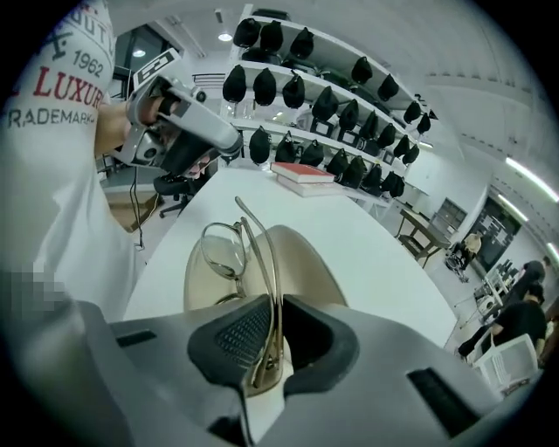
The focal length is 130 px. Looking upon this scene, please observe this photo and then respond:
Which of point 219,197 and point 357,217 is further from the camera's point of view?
point 357,217

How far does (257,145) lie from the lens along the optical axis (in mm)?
785

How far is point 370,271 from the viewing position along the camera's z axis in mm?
227

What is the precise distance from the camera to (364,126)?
803 millimetres

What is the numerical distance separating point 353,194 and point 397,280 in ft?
4.06

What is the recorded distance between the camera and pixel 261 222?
0.28 metres

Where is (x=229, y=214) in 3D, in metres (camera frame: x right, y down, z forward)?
(-0.116, -0.031, 0.287)

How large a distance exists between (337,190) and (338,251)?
39.1 cm

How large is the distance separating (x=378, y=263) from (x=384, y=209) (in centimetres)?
170.4

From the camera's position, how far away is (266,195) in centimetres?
39.7

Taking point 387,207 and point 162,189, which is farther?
point 387,207

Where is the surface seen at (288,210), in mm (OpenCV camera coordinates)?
(22, -45, 349)

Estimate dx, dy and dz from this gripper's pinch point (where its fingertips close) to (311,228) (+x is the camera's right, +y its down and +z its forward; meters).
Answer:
(0.080, -0.052, 0.199)

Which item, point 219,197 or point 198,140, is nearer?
point 198,140

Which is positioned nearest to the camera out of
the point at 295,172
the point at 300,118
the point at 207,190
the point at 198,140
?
the point at 198,140

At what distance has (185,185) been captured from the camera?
43.30 inches

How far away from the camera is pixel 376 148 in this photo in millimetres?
1079

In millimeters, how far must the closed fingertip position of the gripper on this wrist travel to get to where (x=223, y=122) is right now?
163

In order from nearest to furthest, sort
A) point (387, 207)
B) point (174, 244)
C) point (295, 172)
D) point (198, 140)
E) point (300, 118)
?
1. point (198, 140)
2. point (174, 244)
3. point (295, 172)
4. point (300, 118)
5. point (387, 207)

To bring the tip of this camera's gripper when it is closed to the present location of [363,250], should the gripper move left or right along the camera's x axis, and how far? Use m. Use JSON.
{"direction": "right", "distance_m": 0.202}

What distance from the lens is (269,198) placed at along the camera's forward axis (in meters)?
0.39

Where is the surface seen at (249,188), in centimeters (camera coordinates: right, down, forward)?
(-10.4, -13.4, 42.6)

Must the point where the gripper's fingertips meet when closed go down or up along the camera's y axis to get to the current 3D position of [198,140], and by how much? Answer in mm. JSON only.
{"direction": "up", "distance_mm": 160}

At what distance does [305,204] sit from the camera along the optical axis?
398 mm

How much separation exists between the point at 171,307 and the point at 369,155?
58.59 inches

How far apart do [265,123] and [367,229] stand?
894mm

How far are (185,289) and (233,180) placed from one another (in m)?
0.42
